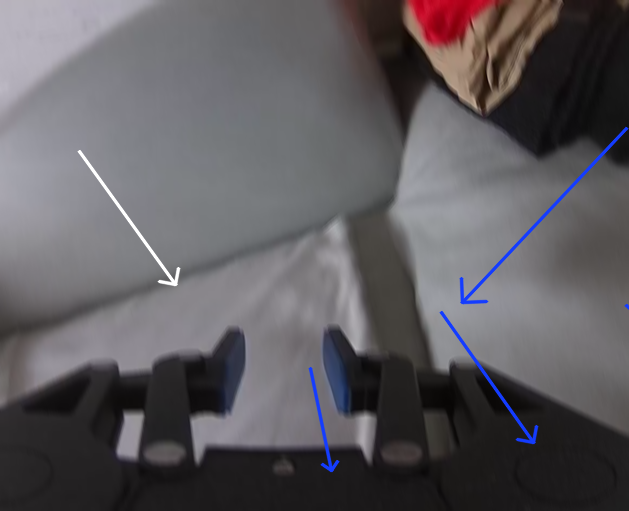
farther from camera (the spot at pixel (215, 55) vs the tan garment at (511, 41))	spot at pixel (215, 55)
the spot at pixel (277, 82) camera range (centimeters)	30.7
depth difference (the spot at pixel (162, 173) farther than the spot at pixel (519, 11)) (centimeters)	17.2
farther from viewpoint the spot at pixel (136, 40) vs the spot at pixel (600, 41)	spot at pixel (136, 40)
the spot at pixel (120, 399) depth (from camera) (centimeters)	8.2
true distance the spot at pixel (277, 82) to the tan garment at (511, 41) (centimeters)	18.7
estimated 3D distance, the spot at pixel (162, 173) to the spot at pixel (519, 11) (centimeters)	31.6
